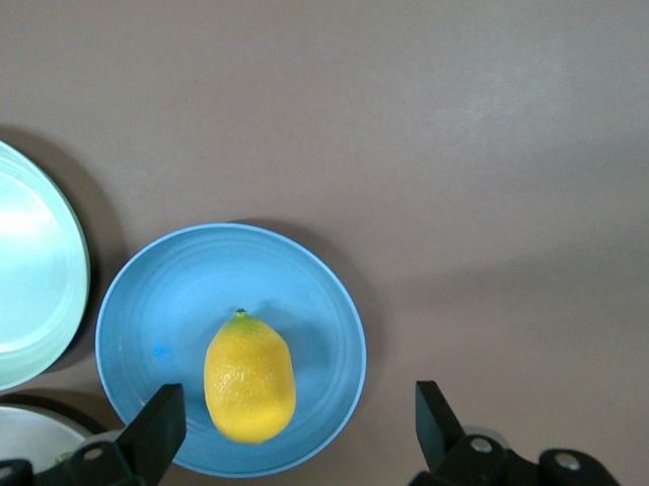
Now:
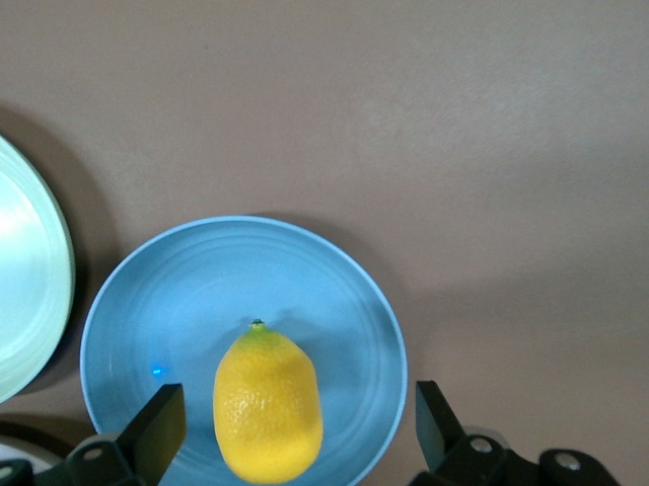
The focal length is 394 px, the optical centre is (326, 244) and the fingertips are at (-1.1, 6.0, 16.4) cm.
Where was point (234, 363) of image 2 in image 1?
[220, 344]
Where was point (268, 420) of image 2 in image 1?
[246, 389]
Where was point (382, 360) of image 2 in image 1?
[348, 343]
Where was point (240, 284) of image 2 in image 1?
[227, 279]
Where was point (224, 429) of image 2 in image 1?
[212, 397]
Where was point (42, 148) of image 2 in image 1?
[59, 165]
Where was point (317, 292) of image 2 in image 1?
[293, 285]
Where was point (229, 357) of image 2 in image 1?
[217, 339]
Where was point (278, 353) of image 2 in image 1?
[256, 336]
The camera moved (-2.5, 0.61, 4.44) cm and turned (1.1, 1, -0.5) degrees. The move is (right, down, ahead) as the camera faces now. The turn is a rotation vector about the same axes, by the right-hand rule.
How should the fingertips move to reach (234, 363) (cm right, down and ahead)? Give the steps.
In image 1: (220, 344)
Lens distortion: small
Corrected for the turn = (220, 344) rotated by (-1.1, -1, 0.5) degrees = (211, 352)
Disparity in x = 211 − 234 = -23 px
Pixels from centre = 211 − 326 = -115 px
Depth = (focal length × move right − pixels from centre × move ahead) / disparity = (394 × (-2.5) − (-115) × 4.44) / (-23) = (-985 − (-510.6)) / (-23) = -474.4 / (-23) = 20.6 cm
Right of the camera = (x − centre x) × depth / focal length = (234 − 326) × 20.6 / 394 = -4.8 cm
Down from the camera = (y − centre y) × depth / focal length = (363 − 244) × 20.6 / 394 = 6.2 cm
Offset = (right, down, depth) − fingertips = (-4.8, 6.2, 20.6) − (-1.1, 6.0, 16.4) = (-3.7, 0.2, 4.2) cm
If I closed now, would that point be between the fingertips? no
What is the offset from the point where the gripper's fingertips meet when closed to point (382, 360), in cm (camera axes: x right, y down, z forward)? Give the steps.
In image 1: (348, 343)
Lens distortion: small
Corrected for the turn = (348, 343) rotated by (-1.1, -1, 0.5) degrees = (340, 351)
Disparity in x = 340 − 382 = -42 px
Pixels from centre = 340 − 326 = 14 px
Depth = (focal length × move right − pixels from centre × move ahead) / disparity = (394 × (-2.5) − 14 × 4.44) / (-42) = (-985 − 62.16) / (-42) = -1047.16 / (-42) = 24.9 cm
Right of the camera = (x − centre x) × depth / focal length = (382 − 326) × 24.9 / 394 = 3.5 cm
Down from the camera = (y − centre y) × depth / focal length = (360 − 244) × 24.9 / 394 = 7.3 cm
Offset = (right, down, depth) − fingertips = (3.5, 7.3, 24.9) − (-1.1, 6.0, 16.4) = (4.6, 1.3, 8.5) cm
If I closed now, would that point be between the fingertips? no
